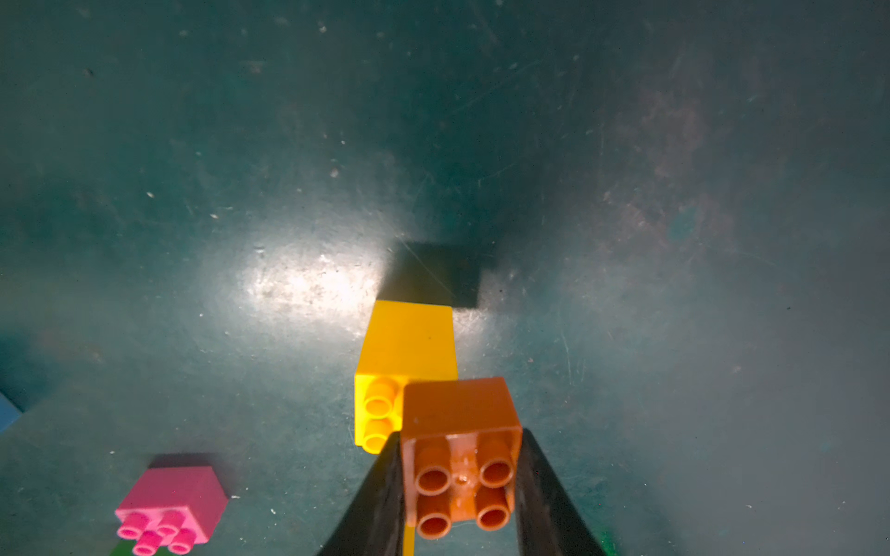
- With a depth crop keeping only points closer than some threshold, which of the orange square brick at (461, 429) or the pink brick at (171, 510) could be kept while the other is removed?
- The orange square brick.
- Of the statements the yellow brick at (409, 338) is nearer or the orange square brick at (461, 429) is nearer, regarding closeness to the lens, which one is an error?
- The yellow brick is nearer.
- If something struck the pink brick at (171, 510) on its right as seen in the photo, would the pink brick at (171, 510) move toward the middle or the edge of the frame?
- The edge.
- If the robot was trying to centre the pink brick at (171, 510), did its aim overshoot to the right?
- Yes.
